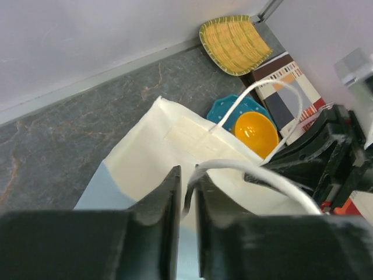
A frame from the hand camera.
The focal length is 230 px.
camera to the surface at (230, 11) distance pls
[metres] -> 0.619
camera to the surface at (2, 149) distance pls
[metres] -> 0.374
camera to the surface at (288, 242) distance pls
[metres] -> 0.031
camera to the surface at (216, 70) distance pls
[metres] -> 0.593
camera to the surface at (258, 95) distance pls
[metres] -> 0.610
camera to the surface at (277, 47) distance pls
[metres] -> 0.715
